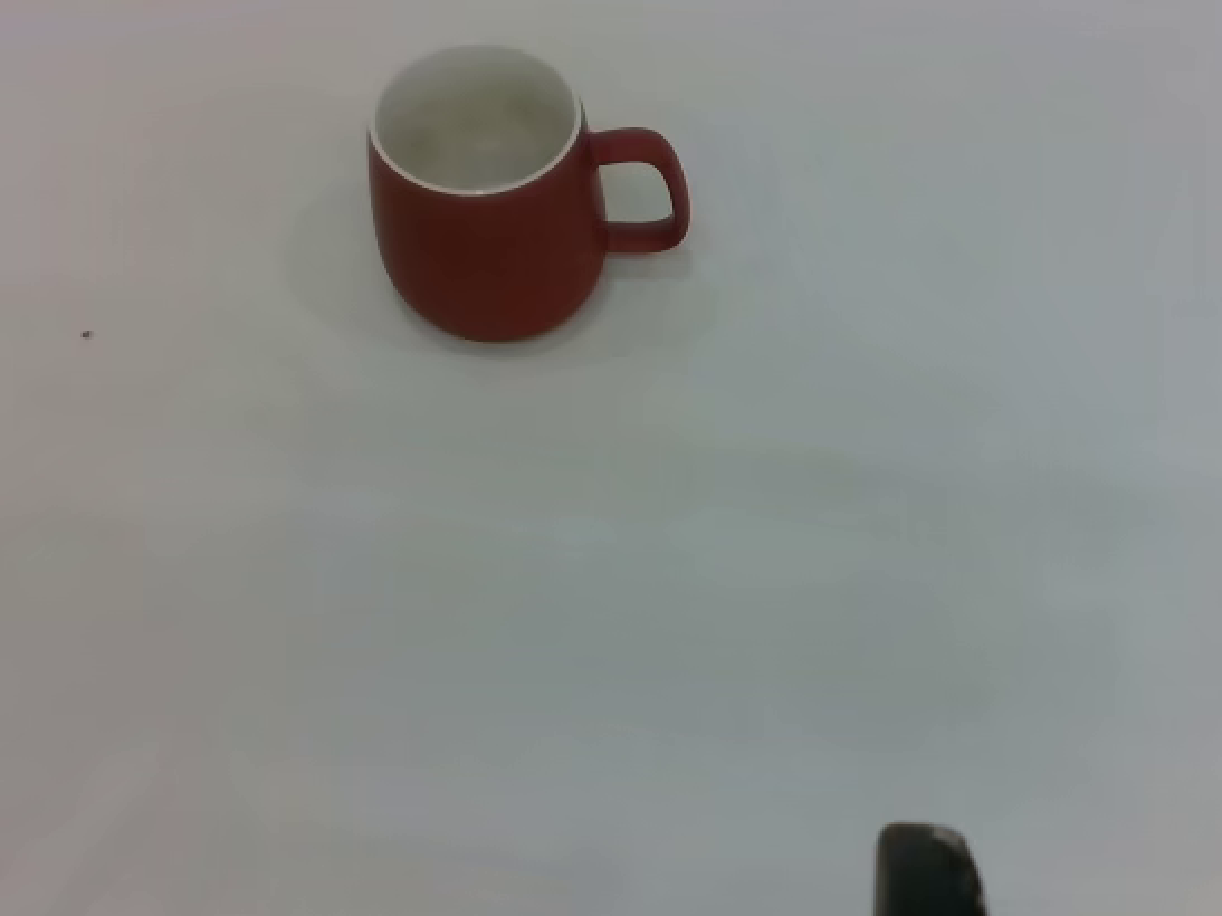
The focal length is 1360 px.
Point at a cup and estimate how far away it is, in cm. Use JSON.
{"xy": [485, 197], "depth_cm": 49.4}
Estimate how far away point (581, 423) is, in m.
0.560
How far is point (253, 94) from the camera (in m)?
0.640
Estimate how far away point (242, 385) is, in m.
0.562
